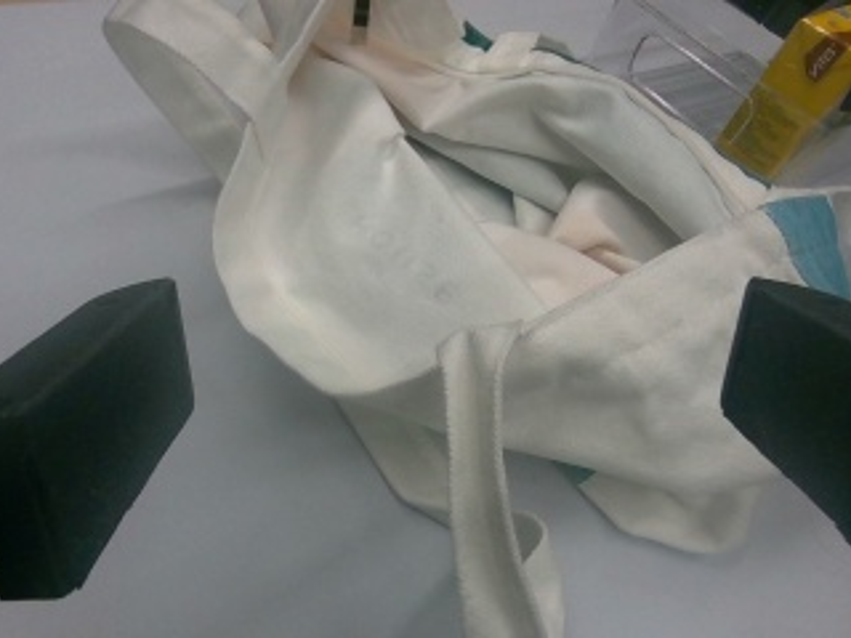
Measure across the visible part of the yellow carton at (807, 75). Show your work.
Actual size ~ 4.3 cm
Edge pixels: (782, 48), (837, 106)
Apparent size = sqrt((837 - 782)**2 + (106 - 48)**2) = 80 px
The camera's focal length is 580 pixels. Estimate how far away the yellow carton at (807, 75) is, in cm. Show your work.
Distance from the camera = focal length * actual size / apparent size = 580 * 4.3 / 80 = 31.2 cm
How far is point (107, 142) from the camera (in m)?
0.29
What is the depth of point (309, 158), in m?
0.25
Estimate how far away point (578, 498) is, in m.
0.23
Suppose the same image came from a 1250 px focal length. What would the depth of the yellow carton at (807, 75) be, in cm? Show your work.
Distance from the camera = focal length * actual size / apparent size = 1250 * 4.3 / 80 = 67.2 cm
